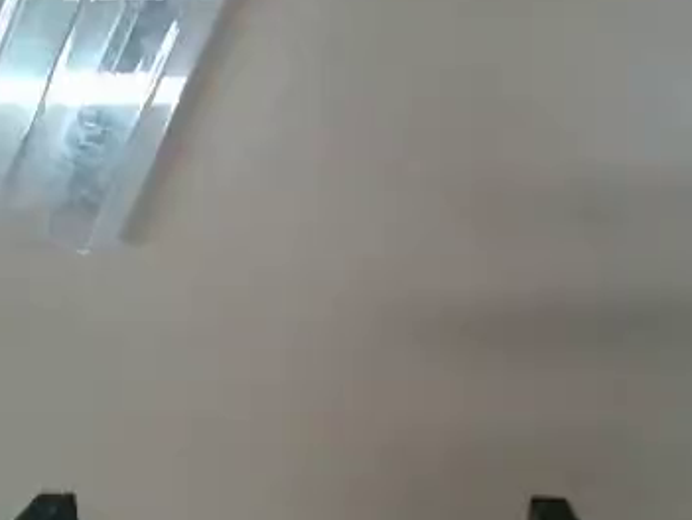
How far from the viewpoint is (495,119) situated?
1.763 ft

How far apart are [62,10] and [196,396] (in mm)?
293

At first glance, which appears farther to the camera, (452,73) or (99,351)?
(99,351)

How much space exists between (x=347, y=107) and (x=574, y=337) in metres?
0.23

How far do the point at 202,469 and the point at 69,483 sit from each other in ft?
0.34

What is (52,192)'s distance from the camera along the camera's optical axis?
0.56 metres

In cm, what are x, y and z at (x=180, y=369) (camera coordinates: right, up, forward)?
(-12.4, -8.2, 57.4)

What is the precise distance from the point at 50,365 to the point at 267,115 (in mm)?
250

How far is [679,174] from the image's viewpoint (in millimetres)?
539

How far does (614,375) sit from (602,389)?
0.044 ft

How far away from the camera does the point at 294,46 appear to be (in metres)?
0.53

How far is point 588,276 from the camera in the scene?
0.55 meters

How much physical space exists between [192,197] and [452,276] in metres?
0.20

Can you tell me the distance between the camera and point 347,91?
1.765 feet

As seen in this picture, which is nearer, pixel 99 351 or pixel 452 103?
pixel 452 103

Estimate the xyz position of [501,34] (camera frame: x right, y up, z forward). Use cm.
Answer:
(10.8, 15.6, 52.9)

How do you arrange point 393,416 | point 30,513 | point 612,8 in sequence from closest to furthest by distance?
point 30,513 → point 612,8 → point 393,416

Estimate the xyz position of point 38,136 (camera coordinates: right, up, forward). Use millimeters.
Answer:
(-221, 88, 548)

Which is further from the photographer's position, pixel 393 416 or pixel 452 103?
pixel 393 416

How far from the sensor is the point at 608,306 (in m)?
0.56

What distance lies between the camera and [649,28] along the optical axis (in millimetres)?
524

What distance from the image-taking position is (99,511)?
59.3 centimetres

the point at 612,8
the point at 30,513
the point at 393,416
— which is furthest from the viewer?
the point at 393,416
